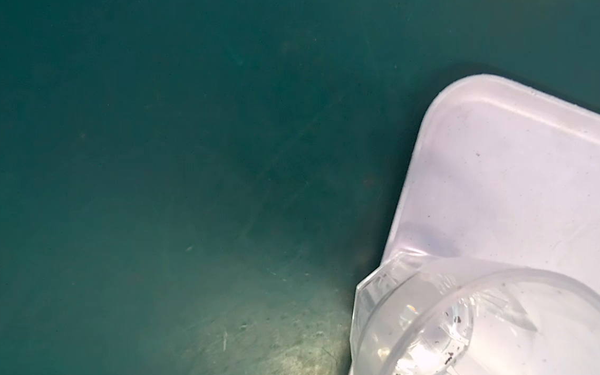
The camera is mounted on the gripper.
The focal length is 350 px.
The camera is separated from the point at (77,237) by 7.7 in.
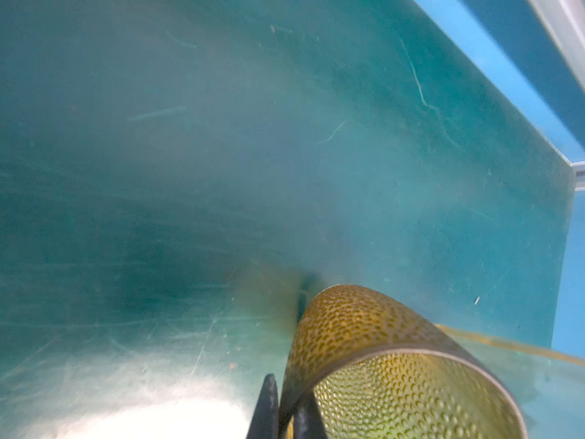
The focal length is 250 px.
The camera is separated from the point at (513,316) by 11.3 in.
